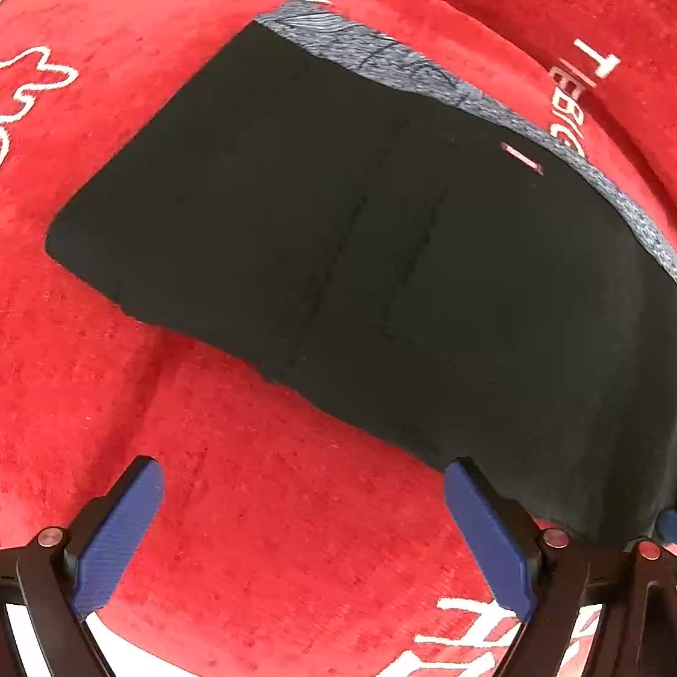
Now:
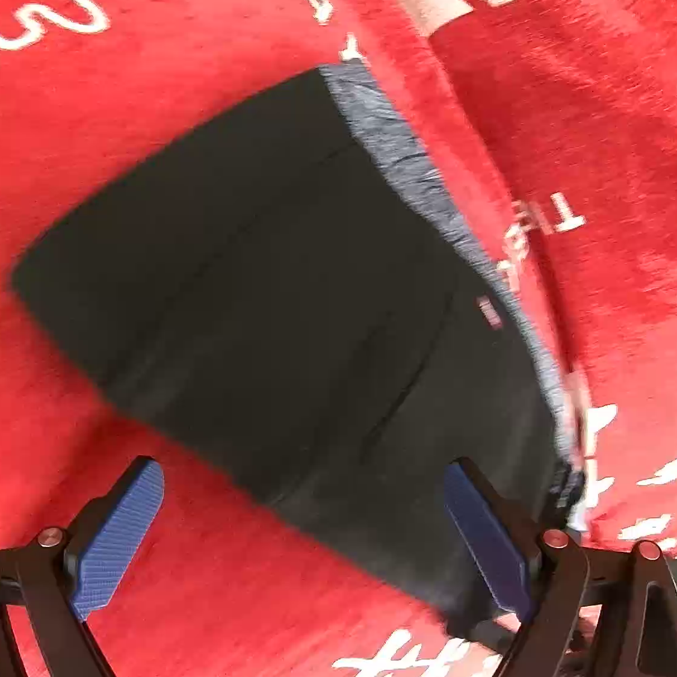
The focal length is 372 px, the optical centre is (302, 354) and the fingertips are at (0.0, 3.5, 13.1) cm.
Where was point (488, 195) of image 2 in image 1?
[511, 68]
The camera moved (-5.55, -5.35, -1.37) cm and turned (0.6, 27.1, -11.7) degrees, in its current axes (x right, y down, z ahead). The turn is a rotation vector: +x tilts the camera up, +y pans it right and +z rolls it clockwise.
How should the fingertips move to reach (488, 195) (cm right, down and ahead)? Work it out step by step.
In image 1: (511, 68)
Lens distortion: too large to triangulate
Estimated depth ≈ 24.1 cm
Right of the camera ≈ 14.3 cm
Down from the camera ≈ -12.2 cm
Offset = (right, down, depth) - fingertips = (14.3, -12.2, 24.1) - (0.0, 3.5, 13.1) = (14.3, -15.7, 11.0) cm
Between the fingers? no
